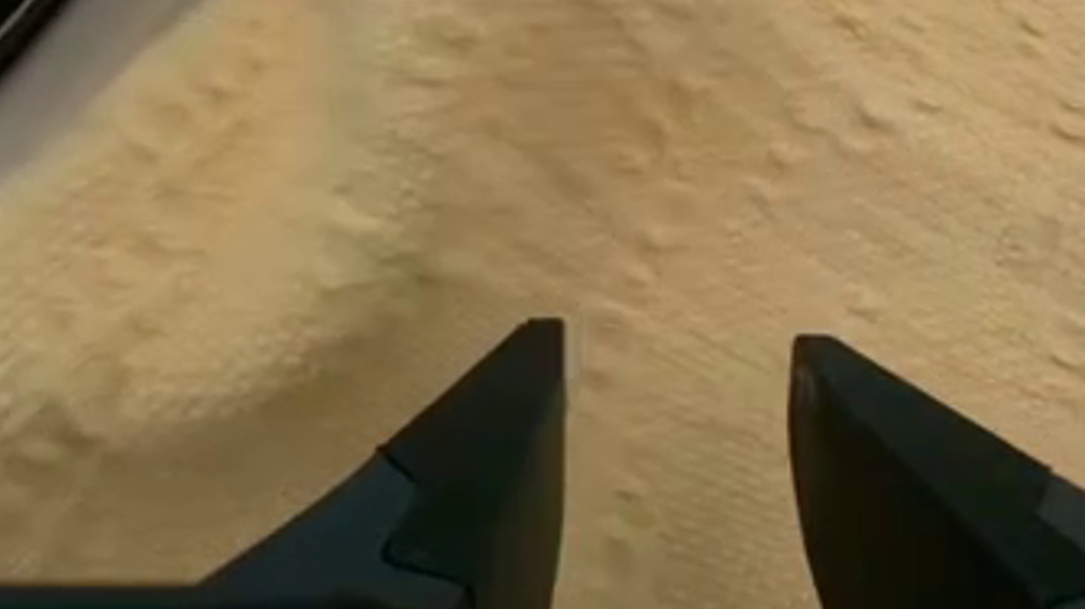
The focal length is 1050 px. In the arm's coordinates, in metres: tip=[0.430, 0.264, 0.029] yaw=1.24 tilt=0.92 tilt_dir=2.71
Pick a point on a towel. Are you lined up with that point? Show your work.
Towel: at (662, 296)
Going straight down, the gripper lands at: (639, 442)
Error right in the image ≈ 0.004 m
Error up in the image ≈ 0.020 m
Image right, in the arm's axes = (cos(yaw), sin(yaw)) = (cos(1.24), sin(1.24)) = (0.325, 0.946)
Image up, in the arm's axes = (-sin(yaw), cos(yaw)) = (-0.946, 0.325)
Move = error right × image right + error up × image up = 0.004 × (0.325, 0.946) + 0.020 × (-0.946, 0.325) = (-0.018, 0.010) m
Target = tip + move = (0.430, 0.264) + (-0.018, 0.010) = (0.412, 0.274) m
Length of the move = √((-0.018)² + 0.010²) = 0.021 m
Lined up (within 0.02 m)? 0.021 ≥ 0.02, so no
